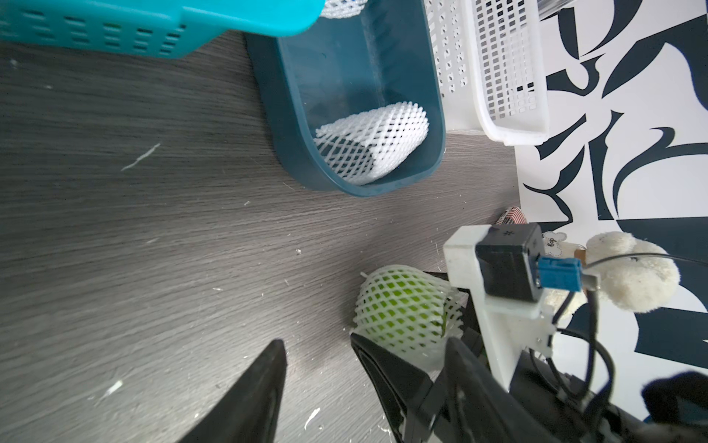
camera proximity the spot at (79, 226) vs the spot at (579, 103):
the spot at (79, 226)
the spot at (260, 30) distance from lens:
8.9 cm
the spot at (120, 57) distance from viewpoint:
13.8 cm
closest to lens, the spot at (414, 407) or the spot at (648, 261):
the spot at (414, 407)
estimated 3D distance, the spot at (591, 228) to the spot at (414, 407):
65.6 cm
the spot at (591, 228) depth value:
56.3 cm
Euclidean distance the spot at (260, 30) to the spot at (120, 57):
11.2 cm
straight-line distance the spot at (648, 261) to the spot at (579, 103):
35.6 cm
